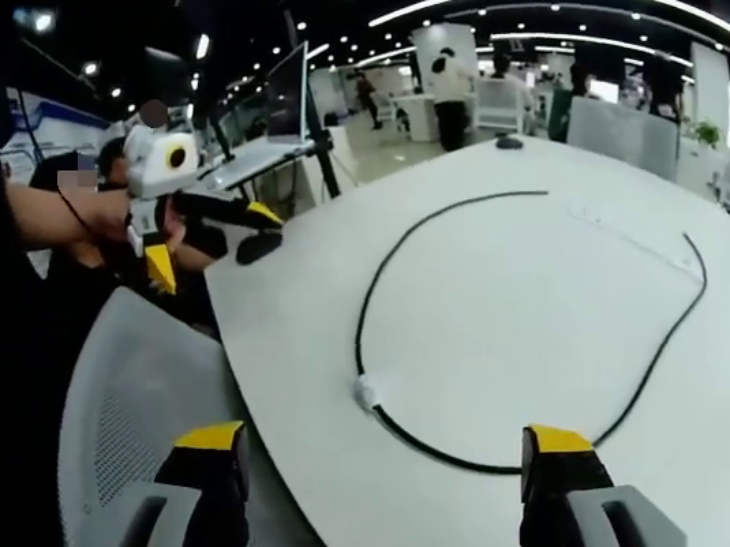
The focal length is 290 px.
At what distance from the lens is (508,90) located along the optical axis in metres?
2.112

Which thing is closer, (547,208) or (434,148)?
(547,208)

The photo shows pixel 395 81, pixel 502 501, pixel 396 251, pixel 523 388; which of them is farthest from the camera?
pixel 395 81

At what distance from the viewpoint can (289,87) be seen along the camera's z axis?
55.7 cm

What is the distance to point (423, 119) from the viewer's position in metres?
3.554

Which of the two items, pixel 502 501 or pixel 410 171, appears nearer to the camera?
pixel 502 501

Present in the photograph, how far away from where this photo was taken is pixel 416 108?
3562 mm

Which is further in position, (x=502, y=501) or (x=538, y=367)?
(x=538, y=367)

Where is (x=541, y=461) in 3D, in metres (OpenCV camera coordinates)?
(0.055, 0.059, 0.064)

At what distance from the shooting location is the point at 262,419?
25.0 centimetres

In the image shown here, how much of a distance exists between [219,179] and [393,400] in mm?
601

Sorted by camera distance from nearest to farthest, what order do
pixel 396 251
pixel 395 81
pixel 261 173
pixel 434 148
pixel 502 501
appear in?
1. pixel 502 501
2. pixel 396 251
3. pixel 261 173
4. pixel 434 148
5. pixel 395 81

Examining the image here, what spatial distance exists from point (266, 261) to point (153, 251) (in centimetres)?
29.7

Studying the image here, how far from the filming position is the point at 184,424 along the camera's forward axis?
0.673 ft

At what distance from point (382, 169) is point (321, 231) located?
2.892 m

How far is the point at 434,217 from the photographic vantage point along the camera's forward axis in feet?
1.652

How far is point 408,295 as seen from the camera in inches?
13.94

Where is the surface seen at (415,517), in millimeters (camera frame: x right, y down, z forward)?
(36, 178, 153)

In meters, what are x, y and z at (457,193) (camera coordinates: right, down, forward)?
(0.196, -0.173, 0.577)

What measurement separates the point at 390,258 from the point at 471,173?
393mm

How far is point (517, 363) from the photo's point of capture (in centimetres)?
24.1

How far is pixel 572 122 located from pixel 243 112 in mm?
4952

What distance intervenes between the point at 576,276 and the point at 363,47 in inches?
239.52
